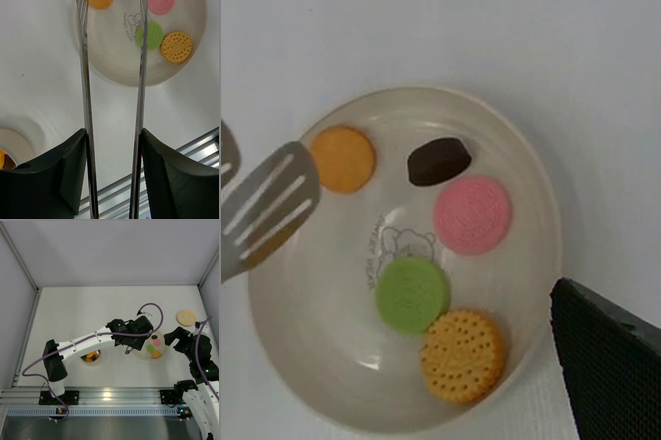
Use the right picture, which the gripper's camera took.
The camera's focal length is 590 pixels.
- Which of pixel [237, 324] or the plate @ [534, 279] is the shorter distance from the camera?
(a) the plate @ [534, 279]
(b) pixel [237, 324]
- a
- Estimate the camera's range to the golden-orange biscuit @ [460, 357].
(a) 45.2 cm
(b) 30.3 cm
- b
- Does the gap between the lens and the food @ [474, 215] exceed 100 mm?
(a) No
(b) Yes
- b
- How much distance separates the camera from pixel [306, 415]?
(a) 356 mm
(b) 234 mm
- a
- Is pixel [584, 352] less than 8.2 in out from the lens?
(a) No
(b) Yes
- b
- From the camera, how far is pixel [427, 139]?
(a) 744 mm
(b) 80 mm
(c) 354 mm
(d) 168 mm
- c
